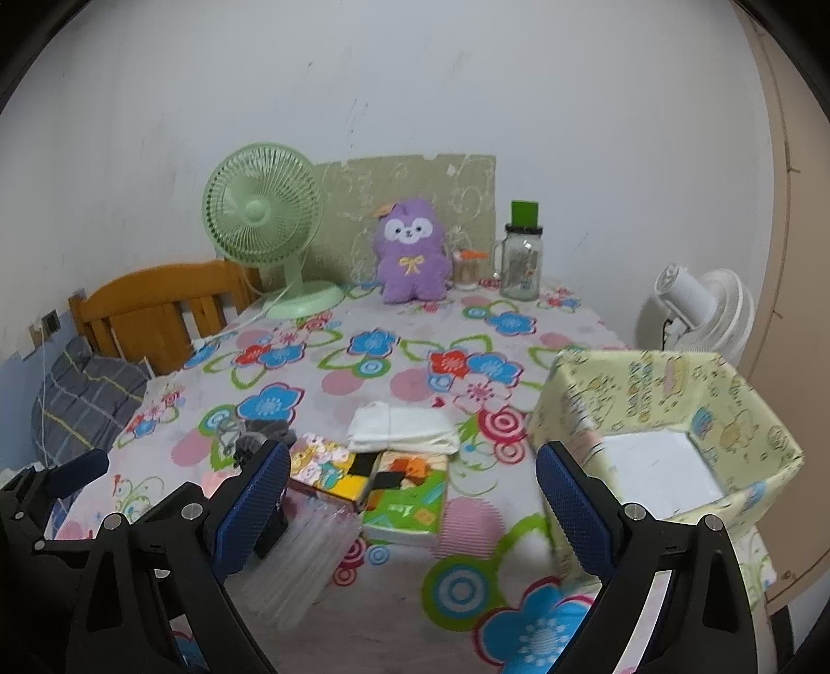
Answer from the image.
Input: If a gripper carried one of them right in front of its camera, which would leave more of the scene visible, the white cloth at (378, 426) or the purple plush?
Output: the white cloth
Input: If both were moved onto an empty tray, which would take up less of its surface, the purple plush or the white cloth at (378, 426)?
Output: the white cloth
